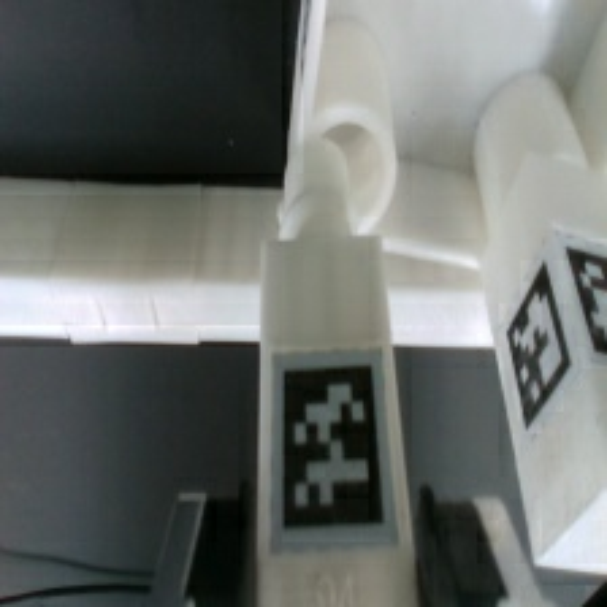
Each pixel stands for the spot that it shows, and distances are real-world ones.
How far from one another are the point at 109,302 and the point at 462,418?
0.20 metres

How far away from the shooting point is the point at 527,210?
0.14 metres

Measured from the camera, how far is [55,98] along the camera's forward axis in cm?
15.9

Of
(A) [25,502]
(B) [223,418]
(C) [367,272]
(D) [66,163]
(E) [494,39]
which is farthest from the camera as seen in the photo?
(A) [25,502]

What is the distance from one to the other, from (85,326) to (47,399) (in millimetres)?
104

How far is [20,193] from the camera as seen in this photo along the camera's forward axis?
0.17m

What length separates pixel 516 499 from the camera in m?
0.31

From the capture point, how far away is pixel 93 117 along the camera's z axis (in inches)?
6.39

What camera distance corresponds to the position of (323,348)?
81mm

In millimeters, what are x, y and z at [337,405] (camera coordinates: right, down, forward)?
(5, 11, 77)

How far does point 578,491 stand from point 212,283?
12.0 centimetres

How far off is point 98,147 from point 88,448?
0.474ft

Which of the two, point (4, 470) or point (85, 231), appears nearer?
point (85, 231)

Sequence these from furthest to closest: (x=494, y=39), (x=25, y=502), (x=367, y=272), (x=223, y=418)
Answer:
(x=25, y=502)
(x=223, y=418)
(x=494, y=39)
(x=367, y=272)

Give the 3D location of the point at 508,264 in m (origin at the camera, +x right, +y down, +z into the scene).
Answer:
(0.070, -0.007, 0.151)

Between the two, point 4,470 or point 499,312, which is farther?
point 4,470

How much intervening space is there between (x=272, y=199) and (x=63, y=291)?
8.0cm

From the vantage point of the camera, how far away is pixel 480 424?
26.4 cm

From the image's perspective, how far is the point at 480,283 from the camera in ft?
0.55

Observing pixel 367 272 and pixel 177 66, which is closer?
pixel 367 272

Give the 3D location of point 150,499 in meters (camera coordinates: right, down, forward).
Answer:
(-0.111, 0.080, 0.302)

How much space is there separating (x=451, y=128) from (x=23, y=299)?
0.545 feet

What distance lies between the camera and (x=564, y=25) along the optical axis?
0.15 m
